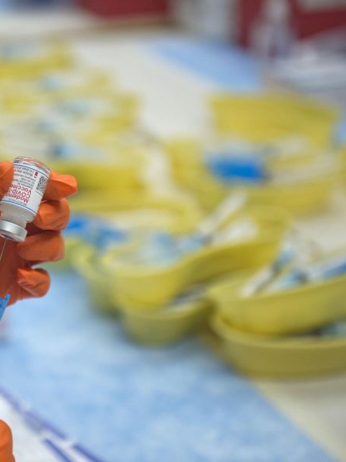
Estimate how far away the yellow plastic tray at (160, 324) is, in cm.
154.1
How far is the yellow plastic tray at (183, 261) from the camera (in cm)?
157.6
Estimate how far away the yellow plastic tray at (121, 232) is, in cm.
191.8
